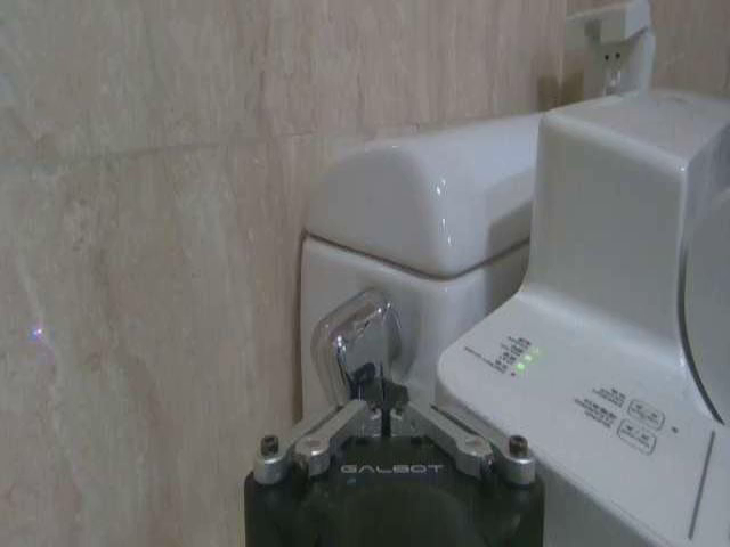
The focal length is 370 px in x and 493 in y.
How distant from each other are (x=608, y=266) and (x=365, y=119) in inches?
11.88

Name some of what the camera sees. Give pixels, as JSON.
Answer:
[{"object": "chrome flush lever", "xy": [356, 342]}]

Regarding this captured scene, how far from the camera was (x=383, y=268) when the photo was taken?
0.272 meters

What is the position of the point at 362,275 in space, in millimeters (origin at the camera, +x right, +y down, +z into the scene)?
(-3, -3, 285)

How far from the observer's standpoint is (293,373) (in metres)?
0.379

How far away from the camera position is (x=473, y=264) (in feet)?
0.825

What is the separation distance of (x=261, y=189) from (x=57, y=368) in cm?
17.8

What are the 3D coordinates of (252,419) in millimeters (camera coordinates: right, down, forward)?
(-107, 99, 351)

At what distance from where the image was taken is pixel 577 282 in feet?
0.625

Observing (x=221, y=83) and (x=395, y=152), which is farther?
(x=221, y=83)

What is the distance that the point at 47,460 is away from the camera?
0.803ft

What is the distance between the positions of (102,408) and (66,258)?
0.082m

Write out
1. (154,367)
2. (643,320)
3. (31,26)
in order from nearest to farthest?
(643,320), (31,26), (154,367)

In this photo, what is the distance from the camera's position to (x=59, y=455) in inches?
9.81

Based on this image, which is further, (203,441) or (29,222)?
(203,441)

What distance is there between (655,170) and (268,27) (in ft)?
0.993

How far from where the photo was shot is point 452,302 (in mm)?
243

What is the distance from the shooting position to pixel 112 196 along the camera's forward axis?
26.0 centimetres
